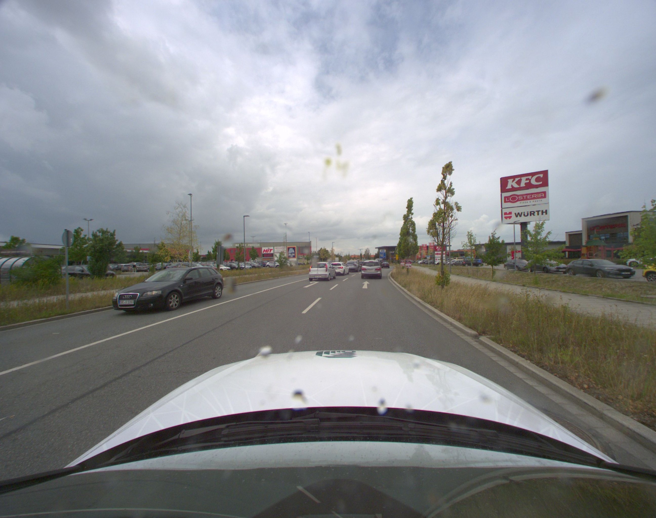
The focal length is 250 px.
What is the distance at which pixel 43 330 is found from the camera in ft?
20.0

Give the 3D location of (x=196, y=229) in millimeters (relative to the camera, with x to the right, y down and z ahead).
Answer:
(-12944, -2674, 23244)

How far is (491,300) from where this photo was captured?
22.8 feet

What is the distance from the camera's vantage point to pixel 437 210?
10749 millimetres

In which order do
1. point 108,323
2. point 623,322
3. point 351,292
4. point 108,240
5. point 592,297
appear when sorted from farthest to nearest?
point 108,240, point 351,292, point 592,297, point 108,323, point 623,322

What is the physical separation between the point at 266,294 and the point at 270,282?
24.5 ft

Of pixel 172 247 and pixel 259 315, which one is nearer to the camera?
pixel 259 315

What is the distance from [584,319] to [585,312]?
0.25 meters

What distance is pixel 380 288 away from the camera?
44.4 feet

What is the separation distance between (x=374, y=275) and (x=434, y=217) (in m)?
10.3

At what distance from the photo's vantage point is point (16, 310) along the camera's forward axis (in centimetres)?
784

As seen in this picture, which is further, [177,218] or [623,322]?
[177,218]

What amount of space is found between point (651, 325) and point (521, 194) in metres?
61.5

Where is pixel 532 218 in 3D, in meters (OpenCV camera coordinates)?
(42.56, -8.22, 52.34)

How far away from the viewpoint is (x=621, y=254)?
37.0 feet

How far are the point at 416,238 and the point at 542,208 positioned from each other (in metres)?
46.9

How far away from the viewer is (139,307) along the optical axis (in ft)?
27.4

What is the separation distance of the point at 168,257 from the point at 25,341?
18.7 m

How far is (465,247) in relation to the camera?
1272 inches

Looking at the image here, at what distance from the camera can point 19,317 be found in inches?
268

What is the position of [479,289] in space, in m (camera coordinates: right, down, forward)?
(5.81, 1.26, 9.72)

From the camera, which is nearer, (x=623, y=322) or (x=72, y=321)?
(x=623, y=322)

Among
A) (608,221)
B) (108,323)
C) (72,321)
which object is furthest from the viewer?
(608,221)
